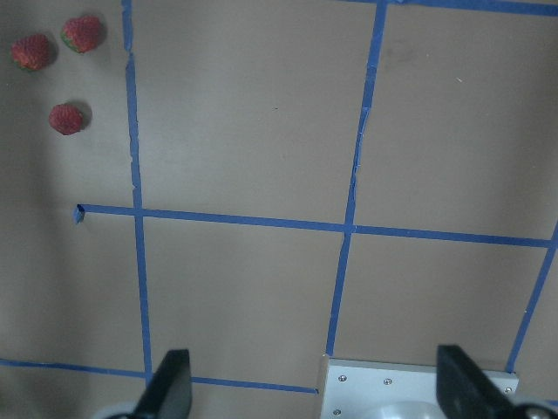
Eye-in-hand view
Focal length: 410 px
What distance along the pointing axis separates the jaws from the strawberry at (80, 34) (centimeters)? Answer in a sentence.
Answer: In the gripper's forward direction, the gap from the tips to the strawberry at (80, 34) measures 23.3 centimeters.
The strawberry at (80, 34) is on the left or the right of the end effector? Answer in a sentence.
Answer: To reach the strawberry at (80, 34), the hand has to go left.
